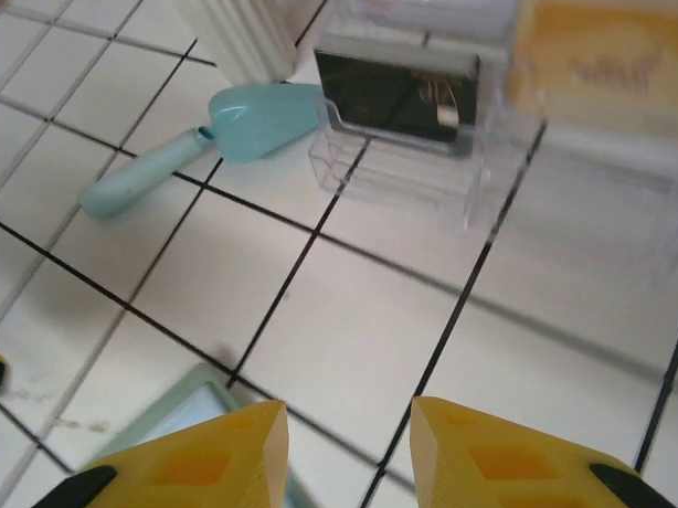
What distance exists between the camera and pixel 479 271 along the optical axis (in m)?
0.241

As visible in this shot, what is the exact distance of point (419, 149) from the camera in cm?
24.7

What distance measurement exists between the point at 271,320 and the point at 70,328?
154 mm

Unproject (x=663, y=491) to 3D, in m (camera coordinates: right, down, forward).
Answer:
(0.139, 0.102, 0.184)

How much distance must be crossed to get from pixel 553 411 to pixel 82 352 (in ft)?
0.954

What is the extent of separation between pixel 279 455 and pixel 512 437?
43 millimetres

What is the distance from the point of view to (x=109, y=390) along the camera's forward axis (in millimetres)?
276

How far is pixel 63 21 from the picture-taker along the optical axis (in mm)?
456

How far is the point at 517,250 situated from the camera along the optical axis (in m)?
0.239

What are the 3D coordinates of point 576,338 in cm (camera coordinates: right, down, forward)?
(11.9, 4.2, 21.5)

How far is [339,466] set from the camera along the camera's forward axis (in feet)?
0.730

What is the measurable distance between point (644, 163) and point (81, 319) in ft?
1.203

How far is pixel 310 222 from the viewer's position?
0.926 ft

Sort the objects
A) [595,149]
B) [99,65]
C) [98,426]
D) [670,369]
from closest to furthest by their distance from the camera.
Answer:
[670,369]
[595,149]
[98,426]
[99,65]

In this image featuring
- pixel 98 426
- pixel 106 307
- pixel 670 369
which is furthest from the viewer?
pixel 106 307

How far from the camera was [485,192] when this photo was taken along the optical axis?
0.839 feet

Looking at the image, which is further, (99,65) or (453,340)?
(99,65)

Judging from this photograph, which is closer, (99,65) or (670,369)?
(670,369)

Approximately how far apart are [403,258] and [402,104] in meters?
0.086

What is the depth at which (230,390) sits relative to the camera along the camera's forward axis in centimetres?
25.4

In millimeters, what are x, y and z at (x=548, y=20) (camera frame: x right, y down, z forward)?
(86, -96, 180)

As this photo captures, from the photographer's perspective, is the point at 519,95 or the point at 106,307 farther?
the point at 106,307

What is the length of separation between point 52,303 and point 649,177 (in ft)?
1.294
